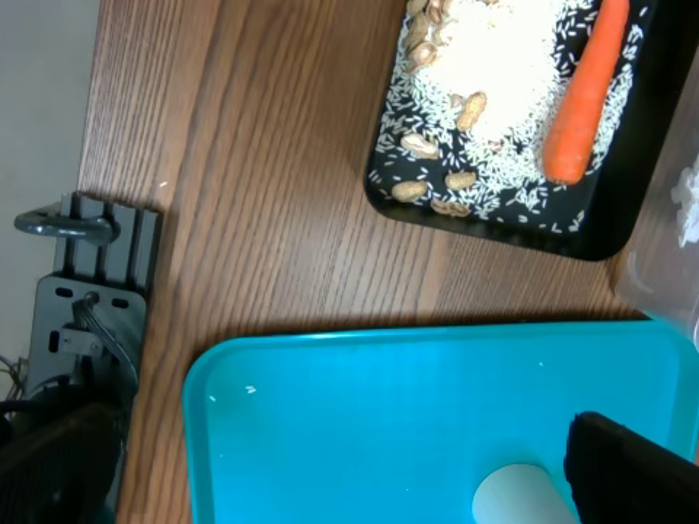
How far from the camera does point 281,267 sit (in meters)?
0.340

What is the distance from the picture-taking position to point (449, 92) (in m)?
0.320

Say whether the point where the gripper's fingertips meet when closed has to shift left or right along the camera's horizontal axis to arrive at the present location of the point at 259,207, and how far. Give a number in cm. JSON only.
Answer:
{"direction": "left", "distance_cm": 6.0}

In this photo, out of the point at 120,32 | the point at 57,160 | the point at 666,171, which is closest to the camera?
the point at 120,32

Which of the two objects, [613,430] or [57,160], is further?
[57,160]

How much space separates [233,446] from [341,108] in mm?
266

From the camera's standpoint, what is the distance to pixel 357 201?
33.5cm

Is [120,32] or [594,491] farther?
[120,32]

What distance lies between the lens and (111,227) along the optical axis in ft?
0.986

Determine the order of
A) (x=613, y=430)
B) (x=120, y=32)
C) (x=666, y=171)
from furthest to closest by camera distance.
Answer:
(x=666, y=171)
(x=120, y=32)
(x=613, y=430)

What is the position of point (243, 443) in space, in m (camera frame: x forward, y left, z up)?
(0.367, 0.083, -0.142)

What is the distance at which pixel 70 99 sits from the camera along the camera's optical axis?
1027mm

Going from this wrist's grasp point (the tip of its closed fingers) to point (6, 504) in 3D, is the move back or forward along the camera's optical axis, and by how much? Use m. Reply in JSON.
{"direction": "back", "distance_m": 0.031}

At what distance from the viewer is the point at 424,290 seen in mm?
355

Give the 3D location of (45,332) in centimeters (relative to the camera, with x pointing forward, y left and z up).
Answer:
(30.6, 19.9, -4.6)

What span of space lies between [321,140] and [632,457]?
28.1 centimetres

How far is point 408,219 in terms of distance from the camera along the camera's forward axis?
0.330 meters

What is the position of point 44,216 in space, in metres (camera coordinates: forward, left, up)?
(0.295, 0.193, 0.029)

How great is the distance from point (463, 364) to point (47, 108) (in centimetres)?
108.4

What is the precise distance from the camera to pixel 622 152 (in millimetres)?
338

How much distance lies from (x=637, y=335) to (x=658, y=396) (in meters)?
0.063

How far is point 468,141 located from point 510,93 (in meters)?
0.042

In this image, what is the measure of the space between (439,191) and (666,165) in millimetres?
168

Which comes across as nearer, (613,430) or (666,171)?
(613,430)

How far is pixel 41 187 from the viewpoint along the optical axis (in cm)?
106.2

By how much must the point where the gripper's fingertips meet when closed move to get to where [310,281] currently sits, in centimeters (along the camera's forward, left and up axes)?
(25.0, 2.6, 2.0)

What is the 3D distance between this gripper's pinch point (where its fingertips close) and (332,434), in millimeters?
297
